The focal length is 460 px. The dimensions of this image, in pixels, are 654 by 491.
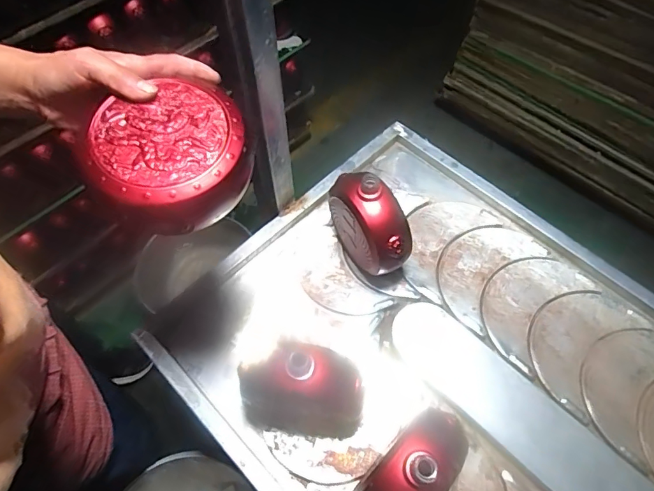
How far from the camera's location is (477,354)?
59.3 centimetres

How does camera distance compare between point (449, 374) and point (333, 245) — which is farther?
point (333, 245)

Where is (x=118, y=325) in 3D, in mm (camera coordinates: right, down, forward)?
(-561, 215, 1228)

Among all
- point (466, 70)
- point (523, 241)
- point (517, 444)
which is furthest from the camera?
point (466, 70)

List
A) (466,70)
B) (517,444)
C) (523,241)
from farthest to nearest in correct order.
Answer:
(466,70)
(523,241)
(517,444)

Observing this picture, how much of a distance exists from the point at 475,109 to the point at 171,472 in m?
1.44

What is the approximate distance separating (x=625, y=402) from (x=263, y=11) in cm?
62.0

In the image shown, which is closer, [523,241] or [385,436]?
[385,436]

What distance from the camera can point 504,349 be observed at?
1.994ft

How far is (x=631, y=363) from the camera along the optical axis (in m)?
0.60

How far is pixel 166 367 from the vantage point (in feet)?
1.92

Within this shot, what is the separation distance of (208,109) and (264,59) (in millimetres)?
141

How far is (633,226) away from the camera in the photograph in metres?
1.47

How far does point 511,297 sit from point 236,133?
462mm

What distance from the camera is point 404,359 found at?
1.945ft

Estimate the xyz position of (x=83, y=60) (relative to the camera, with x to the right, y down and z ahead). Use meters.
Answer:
(-0.194, -0.148, 0.365)

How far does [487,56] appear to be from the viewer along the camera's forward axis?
144.4 cm

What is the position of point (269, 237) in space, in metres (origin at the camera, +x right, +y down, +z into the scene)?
(-0.088, -0.012, 0.693)

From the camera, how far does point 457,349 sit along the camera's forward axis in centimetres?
59.6

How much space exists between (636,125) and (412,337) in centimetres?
109.0

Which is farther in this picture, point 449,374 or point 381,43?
point 381,43

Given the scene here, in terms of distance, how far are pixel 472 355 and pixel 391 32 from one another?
1.33 metres

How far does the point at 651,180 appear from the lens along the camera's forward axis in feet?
4.33
